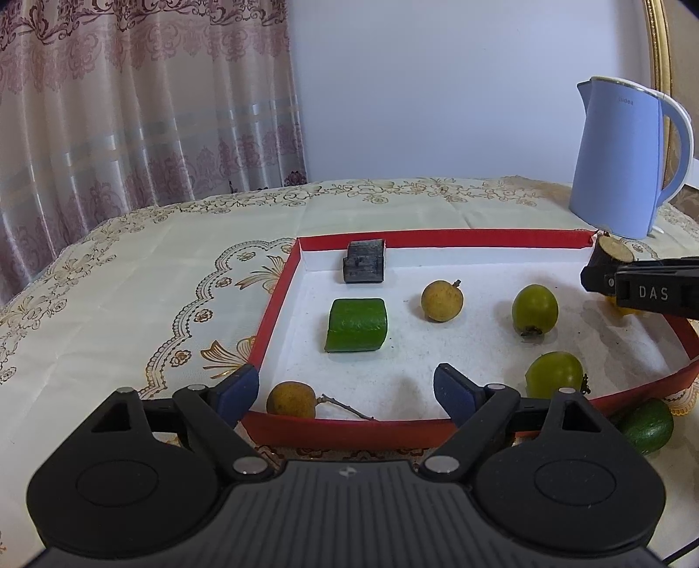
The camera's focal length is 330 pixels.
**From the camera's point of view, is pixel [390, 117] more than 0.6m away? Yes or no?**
yes

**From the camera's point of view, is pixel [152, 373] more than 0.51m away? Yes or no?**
no

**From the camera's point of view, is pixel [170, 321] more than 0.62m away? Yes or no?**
no

